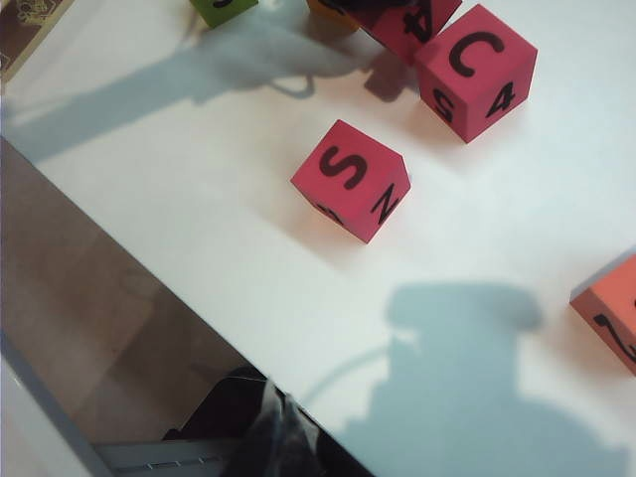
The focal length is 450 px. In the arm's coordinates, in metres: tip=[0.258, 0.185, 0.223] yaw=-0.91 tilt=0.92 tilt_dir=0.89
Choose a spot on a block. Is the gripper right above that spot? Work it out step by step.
Block: pixel (354, 179)
Spot straight below the gripper: (402, 403)
Offset right in the image ≈ -0.017 m
Offset up in the image ≈ 0.127 m
Image right, in the arm's axes = (cos(yaw), sin(yaw)) = (cos(-0.91), sin(-0.91)) = (0.614, -0.790)
Image up, in the arm's axes = (-sin(yaw), cos(yaw)) = (0.790, 0.614)
Move = offset right * image right + offset up * image up = -0.017 * (0.614, -0.790) + 0.127 * (0.790, 0.614) = (0.090, 0.091) m
New position = tip + move = (0.258, 0.185) + (0.090, 0.091) = (0.348, 0.276) m
Distance to move = sqrt(0.090^2 + 0.091^2) = 0.128 m
Lined up (within 0.02 m)? 0.128 >= 0.02, so no
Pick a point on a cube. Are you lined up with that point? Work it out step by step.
Cube: pixel (606, 305)
Spot straight below the gripper: (402, 403)
Offset right in the image ≈ 0.104 m
Offset up in the image ≈ 0.048 m
Image right, in the arm's axes = (cos(yaw), sin(yaw)) = (cos(-0.91), sin(-0.91)) = (0.614, -0.790)
Image up, in the arm's axes = (-sin(yaw), cos(yaw)) = (0.790, 0.614)
Move = offset right * image right + offset up * image up = 0.104 * (0.614, -0.790) + 0.048 * (0.790, 0.614) = (0.102, -0.053) m
New position = tip + move = (0.258, 0.185) + (0.102, -0.053) = (0.360, 0.132) m
Distance to move = sqrt(0.102^2 + (-0.053)^2) = 0.115 m
Lined up (within 0.02 m)? 0.115 >= 0.02, so no
